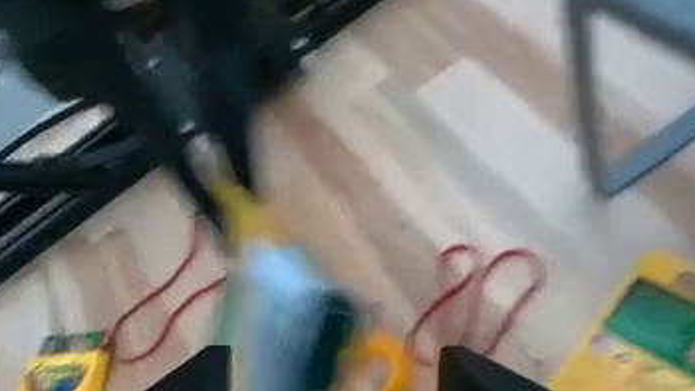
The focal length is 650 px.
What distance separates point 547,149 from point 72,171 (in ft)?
1.142

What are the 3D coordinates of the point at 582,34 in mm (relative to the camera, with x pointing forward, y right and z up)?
(274, 92, 63)

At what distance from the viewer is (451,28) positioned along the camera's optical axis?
1.598 feet

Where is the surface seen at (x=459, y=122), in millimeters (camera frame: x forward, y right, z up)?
(435, 71, 46)

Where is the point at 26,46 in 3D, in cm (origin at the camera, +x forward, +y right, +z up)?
(16.0, -8.1, 3.8)

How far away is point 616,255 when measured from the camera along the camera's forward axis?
34.6 cm

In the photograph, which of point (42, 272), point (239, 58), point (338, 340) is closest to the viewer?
point (338, 340)

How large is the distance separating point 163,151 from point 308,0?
1.293ft

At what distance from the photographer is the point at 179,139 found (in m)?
0.176

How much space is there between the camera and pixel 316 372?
0.110 metres

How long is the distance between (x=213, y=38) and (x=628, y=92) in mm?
303

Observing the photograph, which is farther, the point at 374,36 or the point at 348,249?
the point at 374,36

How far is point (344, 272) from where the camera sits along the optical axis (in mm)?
399

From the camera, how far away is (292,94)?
51.3 centimetres

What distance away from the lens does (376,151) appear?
0.446 m

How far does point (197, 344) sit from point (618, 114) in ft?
0.952

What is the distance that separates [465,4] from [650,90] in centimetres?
15.4

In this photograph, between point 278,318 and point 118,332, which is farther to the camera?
point 118,332

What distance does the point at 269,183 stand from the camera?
0.468m

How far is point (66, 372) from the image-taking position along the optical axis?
1.377 ft

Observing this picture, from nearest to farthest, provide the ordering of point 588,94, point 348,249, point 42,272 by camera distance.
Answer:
1. point 588,94
2. point 348,249
3. point 42,272

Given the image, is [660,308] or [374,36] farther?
[374,36]

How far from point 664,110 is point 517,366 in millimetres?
170
